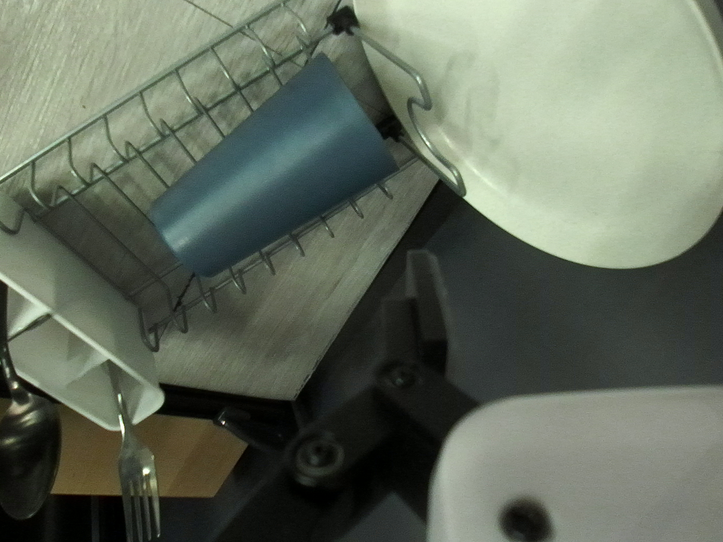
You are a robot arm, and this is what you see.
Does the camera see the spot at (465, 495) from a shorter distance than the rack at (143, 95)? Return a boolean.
True
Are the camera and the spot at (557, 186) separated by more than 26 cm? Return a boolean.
True
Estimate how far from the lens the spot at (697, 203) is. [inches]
About 10.1 in
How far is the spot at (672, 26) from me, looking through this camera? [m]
About 0.218 m
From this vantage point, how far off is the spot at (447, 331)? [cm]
About 11.6 cm
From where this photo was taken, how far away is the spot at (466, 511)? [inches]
About 2.8 in
